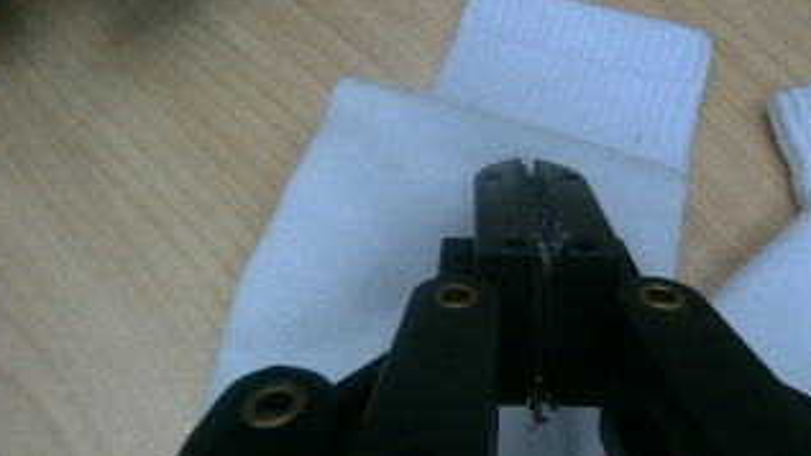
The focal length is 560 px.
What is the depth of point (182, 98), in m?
0.152
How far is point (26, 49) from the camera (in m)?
0.156
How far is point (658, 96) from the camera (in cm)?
16.0
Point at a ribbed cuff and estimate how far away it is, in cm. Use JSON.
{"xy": [564, 62], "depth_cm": 16.4}
